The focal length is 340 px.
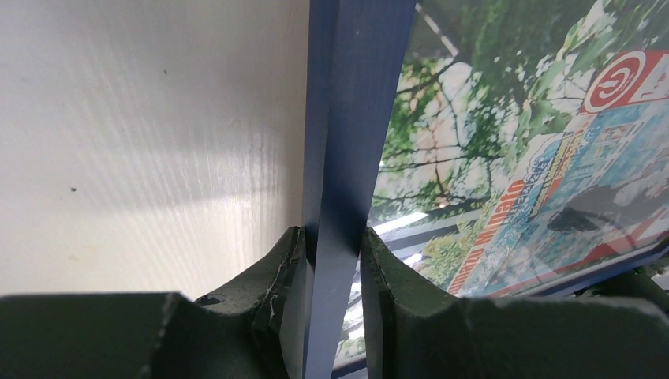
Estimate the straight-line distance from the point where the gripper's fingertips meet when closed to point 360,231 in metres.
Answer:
0.015

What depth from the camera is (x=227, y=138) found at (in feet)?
0.493

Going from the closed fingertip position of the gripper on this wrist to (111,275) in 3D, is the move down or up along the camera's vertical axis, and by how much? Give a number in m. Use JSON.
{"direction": "down", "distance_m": 0.028}

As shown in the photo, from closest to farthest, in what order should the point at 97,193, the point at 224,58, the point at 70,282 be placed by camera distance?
1. the point at 224,58
2. the point at 97,193
3. the point at 70,282

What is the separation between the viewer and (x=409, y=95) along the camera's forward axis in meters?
0.141

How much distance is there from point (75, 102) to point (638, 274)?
0.590 m

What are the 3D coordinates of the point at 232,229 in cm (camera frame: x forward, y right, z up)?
(19.1, -5.9, -2.1)

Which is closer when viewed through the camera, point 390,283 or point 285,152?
point 390,283

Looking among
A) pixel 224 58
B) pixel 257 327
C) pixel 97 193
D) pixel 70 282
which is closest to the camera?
pixel 257 327

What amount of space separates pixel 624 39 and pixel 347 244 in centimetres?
16.5

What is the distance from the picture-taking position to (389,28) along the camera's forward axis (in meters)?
0.090

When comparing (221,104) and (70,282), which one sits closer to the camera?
(221,104)

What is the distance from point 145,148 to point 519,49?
0.537 feet

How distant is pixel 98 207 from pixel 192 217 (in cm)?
4.1

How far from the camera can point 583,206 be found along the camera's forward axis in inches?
10.76

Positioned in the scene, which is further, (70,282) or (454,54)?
(70,282)

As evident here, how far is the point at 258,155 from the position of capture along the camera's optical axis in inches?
6.33

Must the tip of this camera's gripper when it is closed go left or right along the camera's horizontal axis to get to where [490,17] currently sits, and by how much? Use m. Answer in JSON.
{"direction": "right", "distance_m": 0.062}

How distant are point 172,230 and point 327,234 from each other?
9.4 cm

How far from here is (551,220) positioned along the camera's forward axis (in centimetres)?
26.6

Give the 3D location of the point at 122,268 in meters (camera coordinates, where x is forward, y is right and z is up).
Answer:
(0.186, -0.118, -0.042)

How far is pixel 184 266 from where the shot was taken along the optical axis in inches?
7.85

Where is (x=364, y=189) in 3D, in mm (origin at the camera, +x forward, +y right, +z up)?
(125, 10, 1)

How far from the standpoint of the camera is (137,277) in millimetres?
195

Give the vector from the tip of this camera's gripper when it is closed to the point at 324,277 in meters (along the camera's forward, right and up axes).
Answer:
(0.000, -0.004, -0.019)

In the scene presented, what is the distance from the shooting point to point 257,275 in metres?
0.089

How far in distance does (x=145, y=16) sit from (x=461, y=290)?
283 mm
